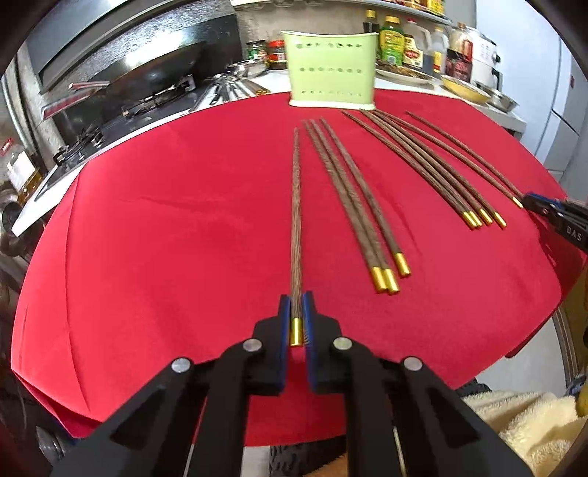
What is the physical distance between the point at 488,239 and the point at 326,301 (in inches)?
6.16

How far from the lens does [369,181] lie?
0.633ft

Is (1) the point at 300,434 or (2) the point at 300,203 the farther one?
(2) the point at 300,203

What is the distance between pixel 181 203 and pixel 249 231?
86mm

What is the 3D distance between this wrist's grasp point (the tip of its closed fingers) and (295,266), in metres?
0.026

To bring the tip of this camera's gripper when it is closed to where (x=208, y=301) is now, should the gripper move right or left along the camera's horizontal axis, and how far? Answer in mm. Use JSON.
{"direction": "left", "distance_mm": 55}

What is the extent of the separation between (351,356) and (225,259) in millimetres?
116

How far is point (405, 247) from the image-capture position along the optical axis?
149mm

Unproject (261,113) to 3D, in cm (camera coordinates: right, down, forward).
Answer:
(-5.1, -21.5, 31.6)

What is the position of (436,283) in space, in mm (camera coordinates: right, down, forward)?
(97, 25, 130)

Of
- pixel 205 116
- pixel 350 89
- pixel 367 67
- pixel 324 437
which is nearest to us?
pixel 324 437

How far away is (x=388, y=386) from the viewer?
0.059 m

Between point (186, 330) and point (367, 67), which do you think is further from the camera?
point (367, 67)

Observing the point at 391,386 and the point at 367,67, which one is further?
the point at 367,67

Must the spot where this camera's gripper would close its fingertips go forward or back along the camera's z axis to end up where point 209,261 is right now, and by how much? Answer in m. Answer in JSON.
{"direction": "forward", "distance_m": 0.026}

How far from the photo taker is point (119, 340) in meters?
0.122

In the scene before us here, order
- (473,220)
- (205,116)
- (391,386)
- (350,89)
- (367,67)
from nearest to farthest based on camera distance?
(391,386)
(473,220)
(367,67)
(350,89)
(205,116)

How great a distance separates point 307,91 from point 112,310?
0.381m

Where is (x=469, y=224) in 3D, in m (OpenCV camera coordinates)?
(0.153, -0.020, 0.153)

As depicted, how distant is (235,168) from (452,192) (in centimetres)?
22.1

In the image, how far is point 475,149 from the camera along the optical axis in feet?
0.760

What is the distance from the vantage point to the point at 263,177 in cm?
20.8

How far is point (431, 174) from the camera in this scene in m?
0.196

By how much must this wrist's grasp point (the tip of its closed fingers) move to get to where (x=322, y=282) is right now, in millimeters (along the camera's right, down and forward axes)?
(18, -13, 10)

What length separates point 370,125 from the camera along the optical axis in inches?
10.40

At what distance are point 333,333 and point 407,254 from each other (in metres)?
0.095

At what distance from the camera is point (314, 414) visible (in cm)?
9.5
